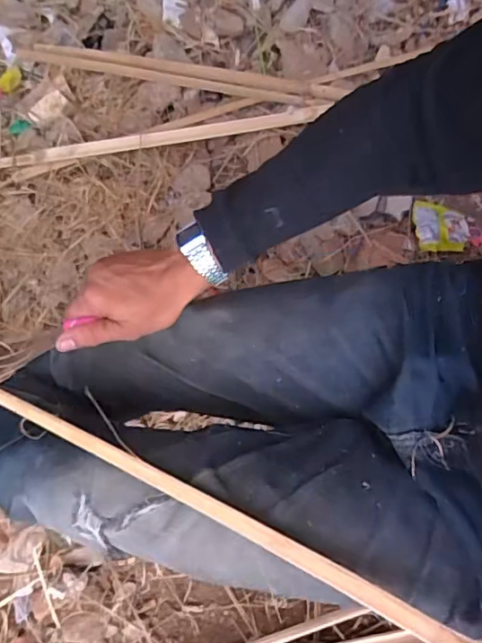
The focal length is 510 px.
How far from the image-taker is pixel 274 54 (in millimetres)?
923

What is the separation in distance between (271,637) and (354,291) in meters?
0.488

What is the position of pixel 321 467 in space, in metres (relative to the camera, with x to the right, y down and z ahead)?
(0.075, 0.131, 0.468)

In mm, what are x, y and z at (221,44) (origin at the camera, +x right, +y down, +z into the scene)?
(-35, -537, 969)

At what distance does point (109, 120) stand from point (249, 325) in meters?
0.602

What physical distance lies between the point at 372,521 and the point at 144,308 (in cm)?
27.4

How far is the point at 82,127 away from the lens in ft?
3.017

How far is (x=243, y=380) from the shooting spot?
0.551 meters

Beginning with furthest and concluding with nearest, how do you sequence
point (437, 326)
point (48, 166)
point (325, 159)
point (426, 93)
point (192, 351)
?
point (48, 166)
point (192, 351)
point (437, 326)
point (325, 159)
point (426, 93)

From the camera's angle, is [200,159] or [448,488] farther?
[200,159]

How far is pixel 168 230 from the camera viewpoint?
2.840 ft

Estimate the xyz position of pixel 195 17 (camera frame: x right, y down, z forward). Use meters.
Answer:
(-0.086, -0.596, 0.981)

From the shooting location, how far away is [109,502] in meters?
0.468

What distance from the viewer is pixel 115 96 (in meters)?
0.947

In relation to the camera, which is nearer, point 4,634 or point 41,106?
point 4,634

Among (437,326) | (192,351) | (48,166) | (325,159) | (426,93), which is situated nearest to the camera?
(426,93)

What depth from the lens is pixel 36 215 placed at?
887 mm

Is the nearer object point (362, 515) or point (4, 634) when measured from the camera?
point (362, 515)

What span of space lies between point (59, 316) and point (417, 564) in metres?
0.639

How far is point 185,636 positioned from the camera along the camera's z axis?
746 mm

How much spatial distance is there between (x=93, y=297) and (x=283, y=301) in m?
0.190

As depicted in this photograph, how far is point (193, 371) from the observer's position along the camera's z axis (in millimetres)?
562

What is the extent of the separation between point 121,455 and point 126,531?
2.50 inches
